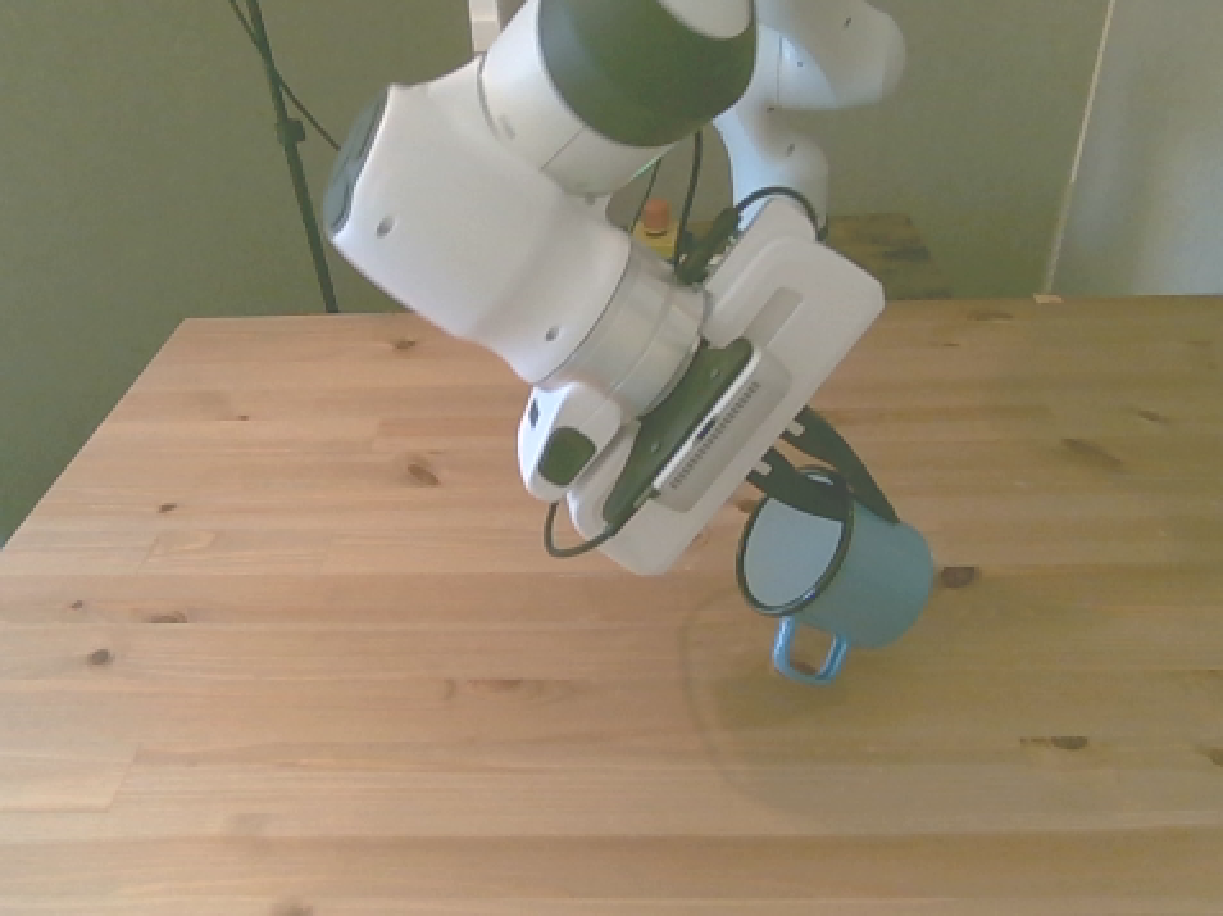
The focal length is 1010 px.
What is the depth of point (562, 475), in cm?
49.7
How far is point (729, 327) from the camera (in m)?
0.497
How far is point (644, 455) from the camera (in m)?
0.519
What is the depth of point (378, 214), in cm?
42.8
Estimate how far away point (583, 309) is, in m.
0.456
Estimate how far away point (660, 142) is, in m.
0.460
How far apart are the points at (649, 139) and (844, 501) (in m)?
0.228
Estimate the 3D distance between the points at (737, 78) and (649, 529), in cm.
23.2
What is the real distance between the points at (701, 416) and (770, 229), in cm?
10.0
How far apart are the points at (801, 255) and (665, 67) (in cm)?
11.9
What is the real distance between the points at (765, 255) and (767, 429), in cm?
9.3
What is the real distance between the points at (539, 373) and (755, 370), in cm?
11.0
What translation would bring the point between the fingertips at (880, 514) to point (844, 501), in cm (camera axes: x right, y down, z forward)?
-2.5, -1.0, -2.1
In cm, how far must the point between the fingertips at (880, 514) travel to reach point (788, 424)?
9.2
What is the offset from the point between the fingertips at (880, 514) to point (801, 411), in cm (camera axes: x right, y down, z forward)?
-5.3, -6.0, -4.7
